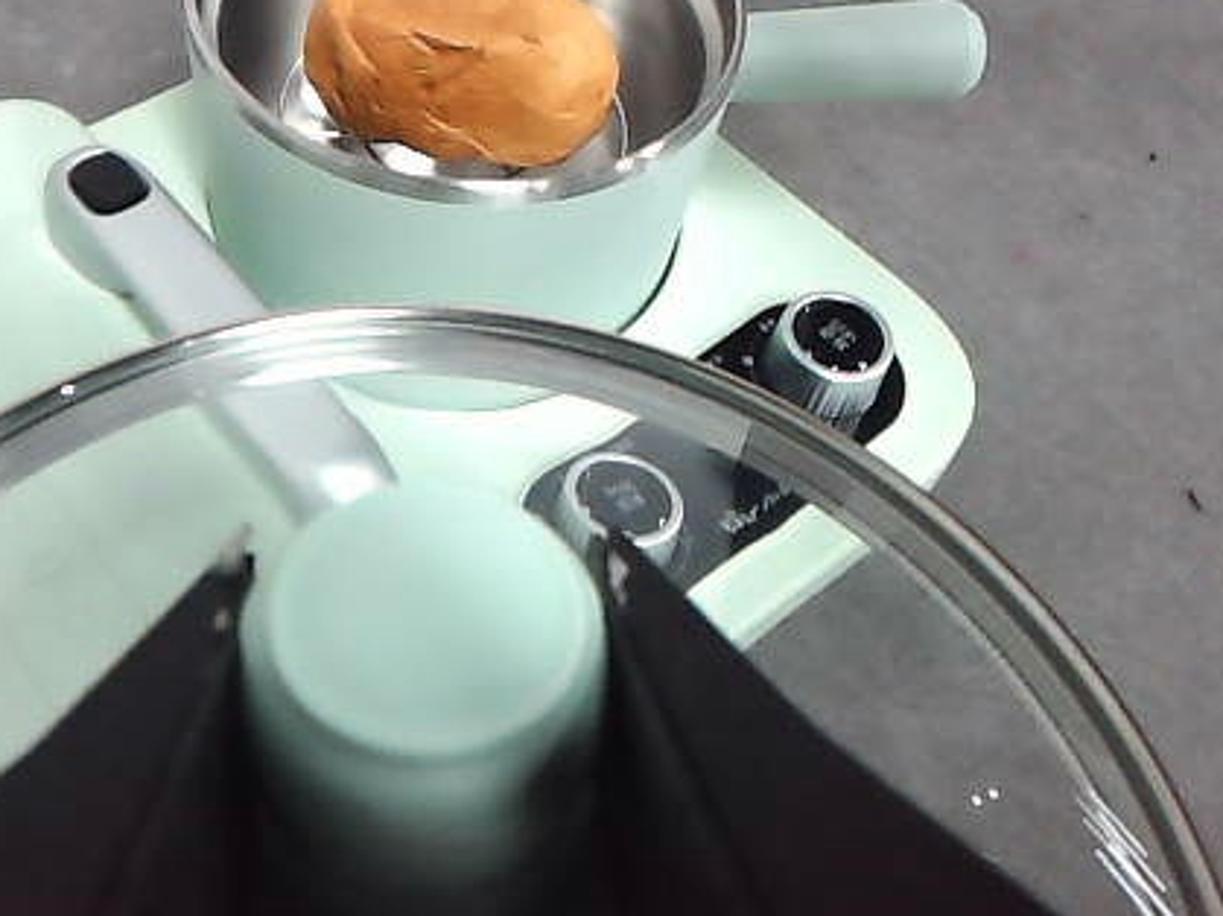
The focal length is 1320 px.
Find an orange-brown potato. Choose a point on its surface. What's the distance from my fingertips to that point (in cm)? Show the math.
Where the fingertips would meet: at (436, 584), depth: about 12.3 cm
Orange-brown potato: at (462, 56), depth: about 35.1 cm
Ahead = object depth - fingertip depth = 35.1 - 12.3 = 22.8 cm
Right of the fingertips: about 0.9 cm
Down from the fingertips: about -8.5 cm
Straight-line distance = sqrt(ahead^2 + right^2 + down^2) = sqrt(22.8^2 + 0.9^2 + (-8.5)^2) = 24.3 cm
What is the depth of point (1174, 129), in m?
0.558
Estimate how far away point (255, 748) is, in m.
0.101
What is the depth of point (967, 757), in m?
0.382
